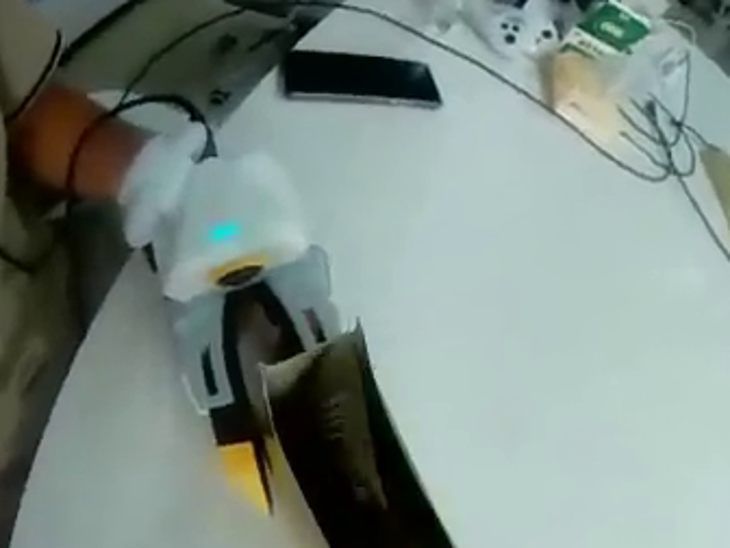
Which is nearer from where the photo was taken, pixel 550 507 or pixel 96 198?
pixel 550 507

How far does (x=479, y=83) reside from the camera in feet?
1.702

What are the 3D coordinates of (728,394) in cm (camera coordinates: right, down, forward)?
(42.3, 12.6, 40.3)

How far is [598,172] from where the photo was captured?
504 mm

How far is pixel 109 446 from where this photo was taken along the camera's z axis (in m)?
0.241

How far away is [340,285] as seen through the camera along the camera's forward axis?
33.5cm

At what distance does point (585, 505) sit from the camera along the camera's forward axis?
0.297 m

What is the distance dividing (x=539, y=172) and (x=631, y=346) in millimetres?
206

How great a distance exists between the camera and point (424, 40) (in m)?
0.537

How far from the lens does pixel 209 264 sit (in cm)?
19.3

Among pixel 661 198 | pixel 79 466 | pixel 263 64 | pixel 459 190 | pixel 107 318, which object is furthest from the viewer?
pixel 263 64

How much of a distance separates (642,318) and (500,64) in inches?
14.75

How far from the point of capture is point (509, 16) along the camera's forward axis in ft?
1.824

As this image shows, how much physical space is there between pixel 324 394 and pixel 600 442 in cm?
30.5

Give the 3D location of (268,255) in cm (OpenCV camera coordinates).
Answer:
(-4.3, -0.9, 20.1)

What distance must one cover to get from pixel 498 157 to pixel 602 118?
203 mm

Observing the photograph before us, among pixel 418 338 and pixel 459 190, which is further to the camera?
pixel 459 190

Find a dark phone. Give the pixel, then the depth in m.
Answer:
[359, 75], 0.448 m
